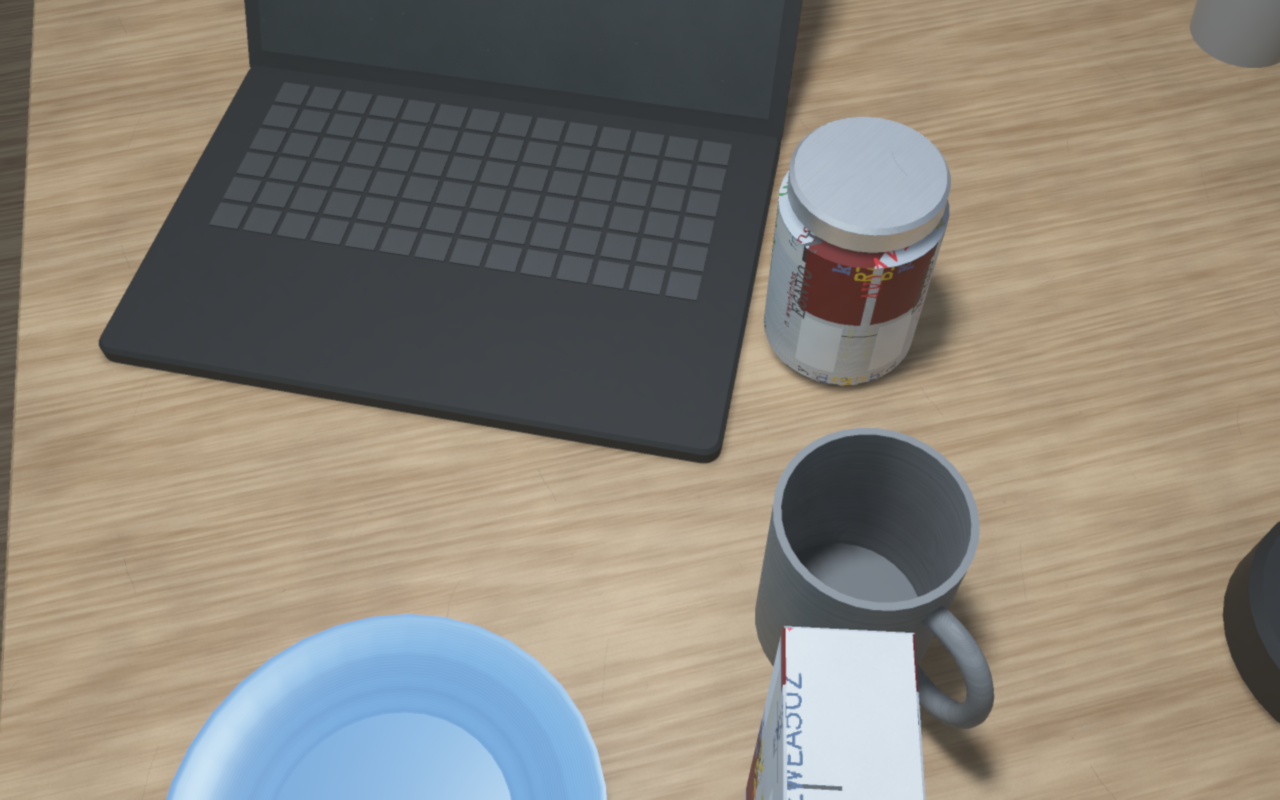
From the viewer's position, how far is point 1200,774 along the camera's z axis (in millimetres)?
485

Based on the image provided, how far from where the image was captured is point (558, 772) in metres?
0.476

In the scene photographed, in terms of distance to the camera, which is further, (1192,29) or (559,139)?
(1192,29)

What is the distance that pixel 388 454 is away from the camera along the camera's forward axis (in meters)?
0.572

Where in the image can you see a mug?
(876, 549)

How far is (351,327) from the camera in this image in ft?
1.964

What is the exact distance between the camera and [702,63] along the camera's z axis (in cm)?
65.5

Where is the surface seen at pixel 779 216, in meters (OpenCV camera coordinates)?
(0.062, -0.081, 0.530)

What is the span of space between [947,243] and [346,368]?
0.320 m

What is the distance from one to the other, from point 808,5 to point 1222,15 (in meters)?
0.239

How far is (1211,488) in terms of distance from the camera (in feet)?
1.827

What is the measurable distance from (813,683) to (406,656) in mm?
230

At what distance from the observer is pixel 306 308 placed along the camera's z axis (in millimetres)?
605

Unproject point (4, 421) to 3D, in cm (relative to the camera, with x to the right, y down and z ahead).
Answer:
(-79.1, 2.7, 148.9)

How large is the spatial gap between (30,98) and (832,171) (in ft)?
1.616

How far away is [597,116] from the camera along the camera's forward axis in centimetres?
67.8

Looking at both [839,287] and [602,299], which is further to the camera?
[602,299]

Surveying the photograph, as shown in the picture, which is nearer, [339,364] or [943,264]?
[339,364]
